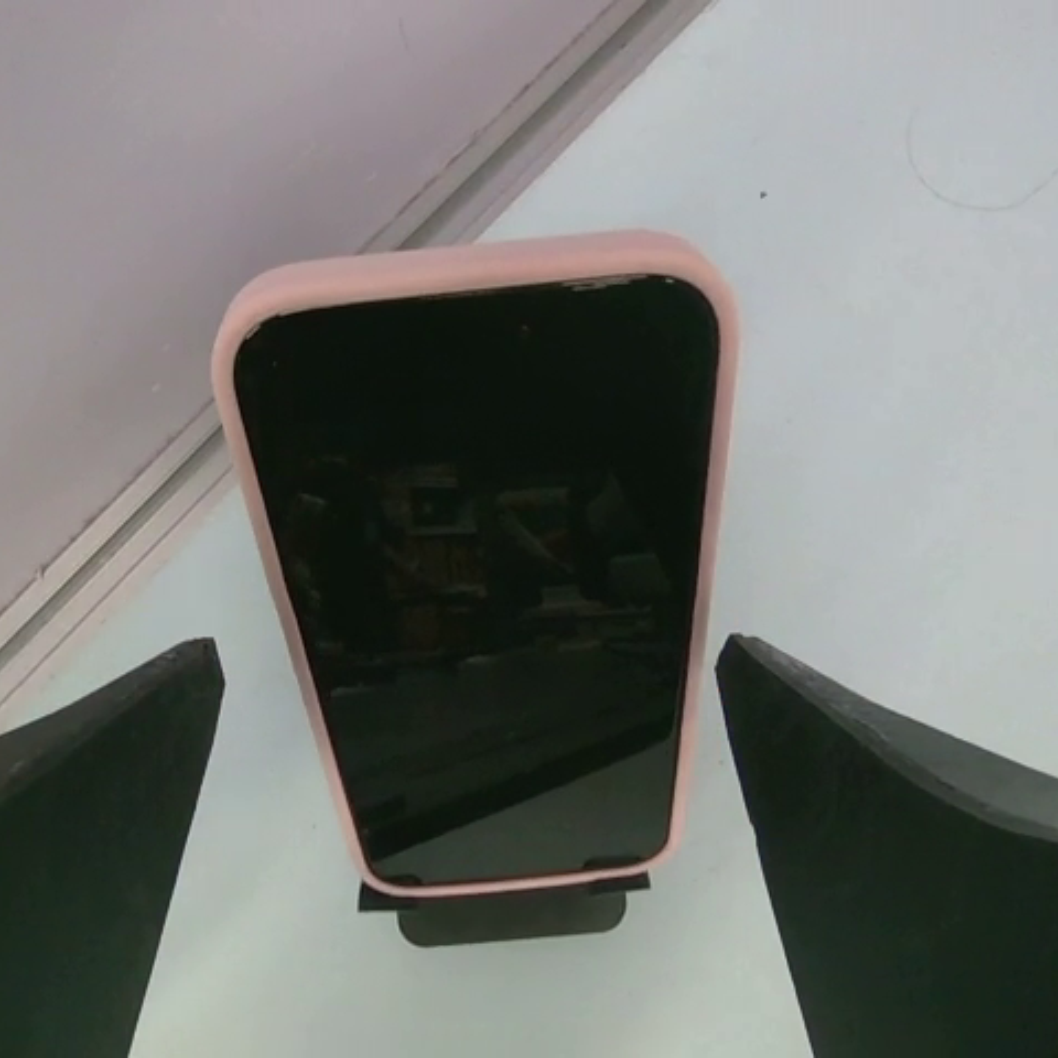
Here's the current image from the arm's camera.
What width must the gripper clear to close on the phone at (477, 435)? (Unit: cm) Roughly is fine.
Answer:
approximately 7 centimeters
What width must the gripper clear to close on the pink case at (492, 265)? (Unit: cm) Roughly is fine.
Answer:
approximately 7 centimeters
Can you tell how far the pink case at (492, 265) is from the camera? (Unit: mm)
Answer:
approximately 113 millimeters
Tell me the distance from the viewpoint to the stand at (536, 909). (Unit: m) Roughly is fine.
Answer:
approximately 0.26 meters
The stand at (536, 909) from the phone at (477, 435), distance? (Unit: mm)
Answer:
approximately 186 millimeters
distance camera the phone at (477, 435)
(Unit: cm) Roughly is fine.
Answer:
approximately 13 centimeters
